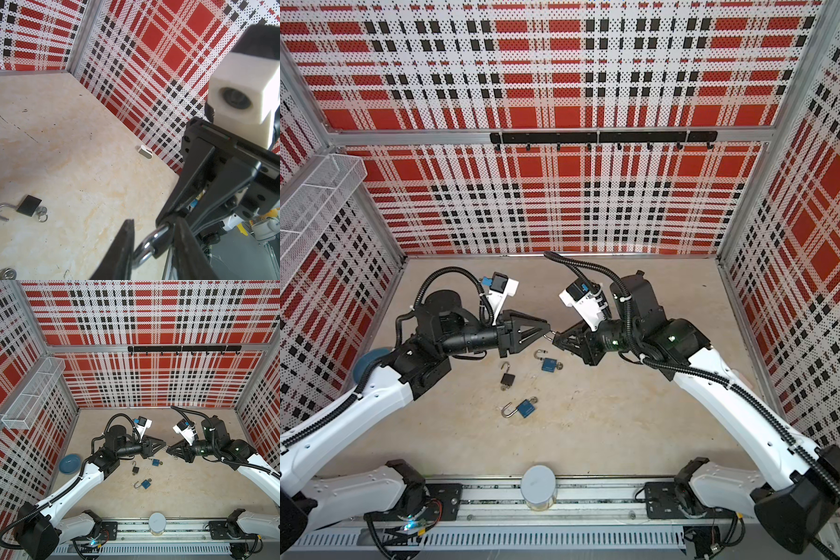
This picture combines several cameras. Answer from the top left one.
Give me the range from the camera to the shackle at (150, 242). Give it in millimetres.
108 mm
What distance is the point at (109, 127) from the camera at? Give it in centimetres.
65.3 cm
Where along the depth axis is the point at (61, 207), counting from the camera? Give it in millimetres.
378 mm
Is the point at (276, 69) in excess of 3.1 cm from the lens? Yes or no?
Yes
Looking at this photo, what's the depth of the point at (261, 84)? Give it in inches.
2.9 in
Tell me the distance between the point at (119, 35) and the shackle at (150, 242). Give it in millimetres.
730 mm
